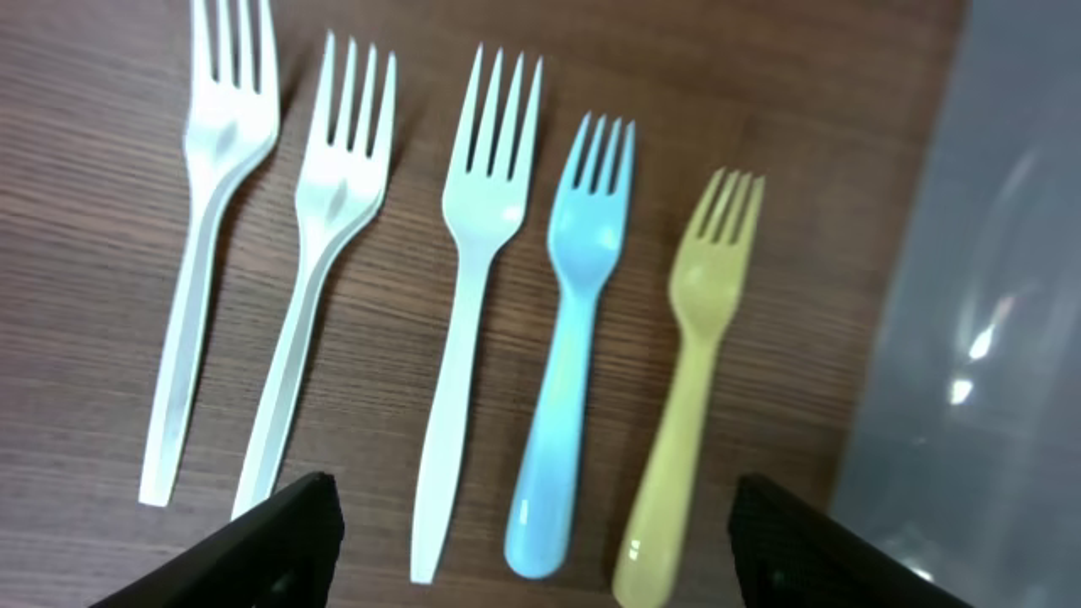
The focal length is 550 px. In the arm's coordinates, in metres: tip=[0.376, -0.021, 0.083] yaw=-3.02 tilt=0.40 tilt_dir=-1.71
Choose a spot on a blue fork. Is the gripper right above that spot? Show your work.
Blue fork: pixel (586, 222)
Spot straight below the gripper: (509, 381)
Gap right in the picture ~ 0.026 m
Gap up in the picture ~ 0.054 m
Picture right, in the arm's axes = (cos(yaw), sin(yaw)) = (cos(-3.02), sin(-3.02)) = (-0.993, -0.121)
Picture up, in the arm's axes = (-sin(yaw), cos(yaw)) = (0.121, -0.993)
Move = gap right * picture right + gap up * picture up = 0.026 * (-0.993, -0.121) + 0.054 * (0.121, -0.993) = (-0.019, -0.057) m
Target = tip + move = (0.376, -0.021) + (-0.019, -0.057) = (0.357, -0.078) m
Length of the move = sqrt((-0.019)**2 + (-0.057)**2) = 0.060 m
Lined up (within 0.02 m)? 0.060 >= 0.02, so no
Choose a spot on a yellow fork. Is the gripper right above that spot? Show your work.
Yellow fork: pixel (718, 237)
Spot straight below the gripper: (509, 381)
Gap right in the picture ~ 0.074 m
Gap up in the picture ~ 0.050 m
Picture right, in the arm's axes = (cos(yaw), sin(yaw)) = (cos(-3.02), sin(-3.02)) = (-0.993, -0.121)
Picture up, in the arm's axes = (-sin(yaw), cos(yaw)) = (0.121, -0.993)
Move = gap right * picture right + gap up * picture up = 0.074 * (-0.993, -0.121) + 0.050 * (0.121, -0.993) = (-0.067, -0.059) m
Target = tip + move = (0.376, -0.021) + (-0.067, -0.059) = (0.309, -0.080) m
Length of the move = sqrt((-0.067)**2 + (-0.059)**2) = 0.089 m
Lined up (within 0.02 m)? 0.089 >= 0.02, so no
